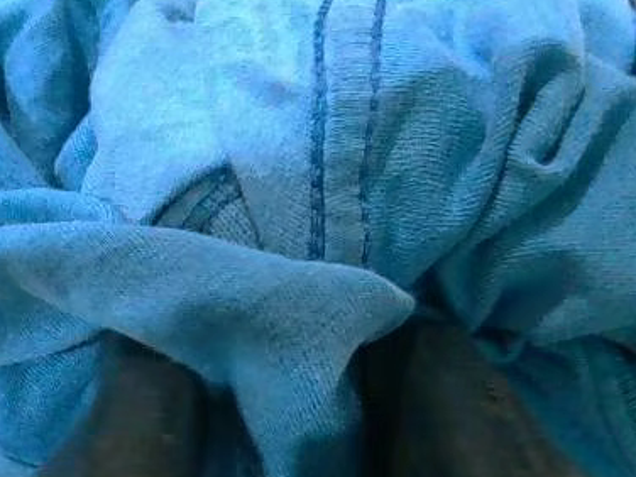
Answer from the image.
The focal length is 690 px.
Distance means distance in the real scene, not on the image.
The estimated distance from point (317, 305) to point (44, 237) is 3.3 cm.
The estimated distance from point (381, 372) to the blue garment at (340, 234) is 1.8 cm.
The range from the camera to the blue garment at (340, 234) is 8.7 cm.
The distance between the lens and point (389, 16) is 9.7 cm.
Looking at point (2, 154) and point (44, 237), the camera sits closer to point (44, 237).
